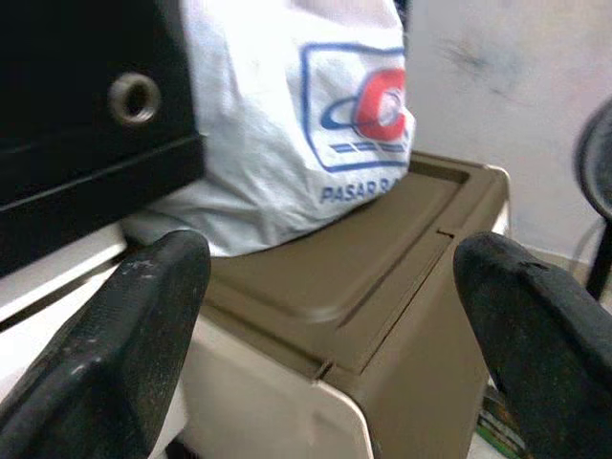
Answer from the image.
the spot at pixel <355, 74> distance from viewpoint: 12.4 inches
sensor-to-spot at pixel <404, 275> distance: 10.3 inches
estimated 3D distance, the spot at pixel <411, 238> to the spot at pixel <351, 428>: 6.3 inches
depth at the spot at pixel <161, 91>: 8.4 inches
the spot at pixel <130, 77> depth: 7.7 inches
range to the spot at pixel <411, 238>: 12.2 inches
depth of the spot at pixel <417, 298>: 9.6 inches
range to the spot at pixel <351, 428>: 7.6 inches
